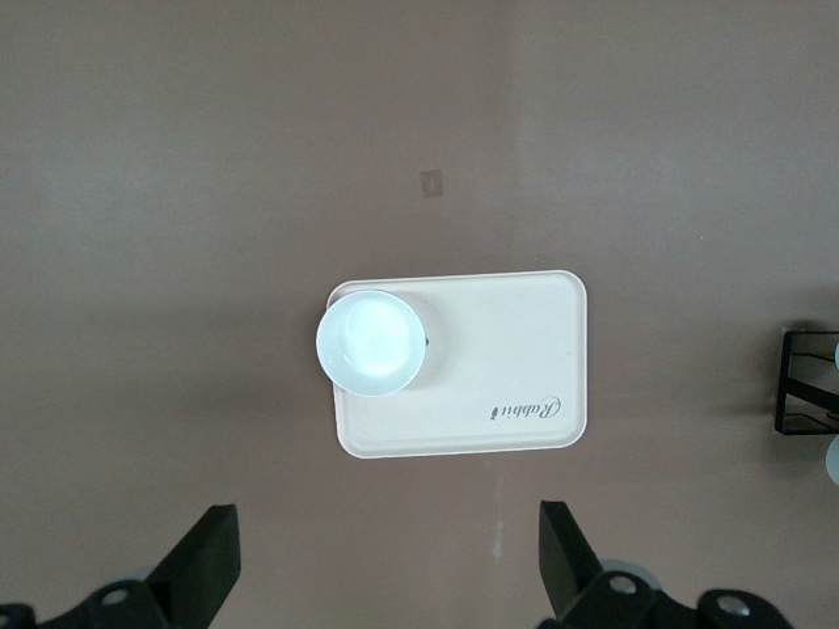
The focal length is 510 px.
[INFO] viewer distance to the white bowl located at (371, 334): 23.3 inches
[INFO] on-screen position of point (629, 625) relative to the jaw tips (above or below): below
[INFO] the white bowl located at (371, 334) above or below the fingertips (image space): above
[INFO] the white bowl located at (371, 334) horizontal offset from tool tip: 2.0 inches left
